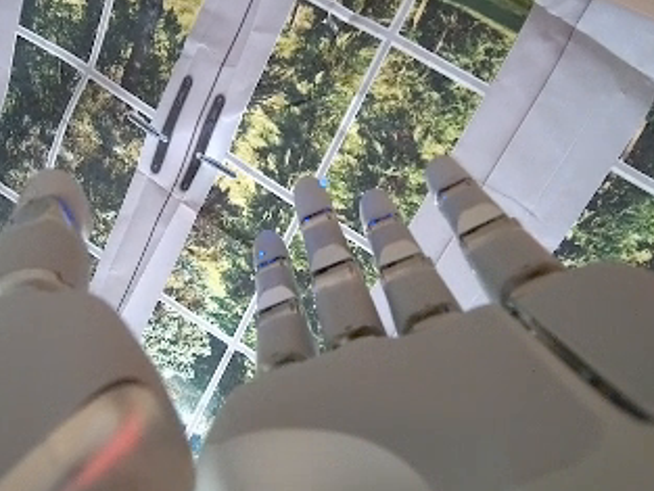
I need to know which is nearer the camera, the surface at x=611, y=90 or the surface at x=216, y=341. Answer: Of the two, the surface at x=611, y=90 and the surface at x=216, y=341, the one nearest the camera is the surface at x=611, y=90.
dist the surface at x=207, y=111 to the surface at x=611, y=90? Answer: The estimated distance from the surface at x=611, y=90 to the surface at x=207, y=111 is 43.8 cm.
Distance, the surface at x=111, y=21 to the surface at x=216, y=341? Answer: A string stretched from the surface at x=111, y=21 to the surface at x=216, y=341 would measure 40.2 cm.
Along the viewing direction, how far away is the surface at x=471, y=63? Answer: The distance between the camera and the surface at x=471, y=63 comes out to 51.6 cm.
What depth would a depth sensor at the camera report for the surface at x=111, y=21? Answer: The depth of the surface at x=111, y=21 is 54.2 cm.
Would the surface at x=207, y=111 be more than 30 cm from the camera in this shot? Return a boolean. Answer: True
